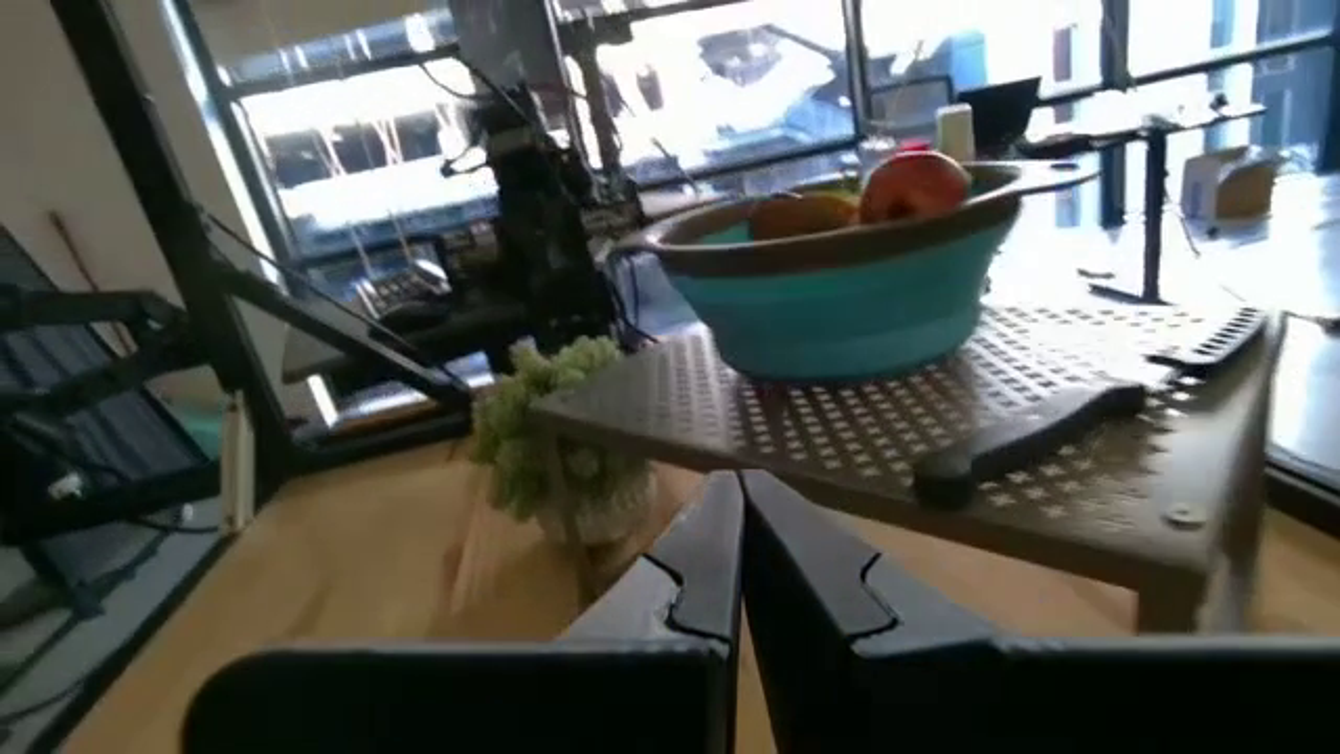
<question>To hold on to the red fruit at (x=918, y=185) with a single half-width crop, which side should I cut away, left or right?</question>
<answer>left</answer>
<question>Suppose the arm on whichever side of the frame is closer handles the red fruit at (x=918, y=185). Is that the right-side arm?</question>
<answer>yes</answer>
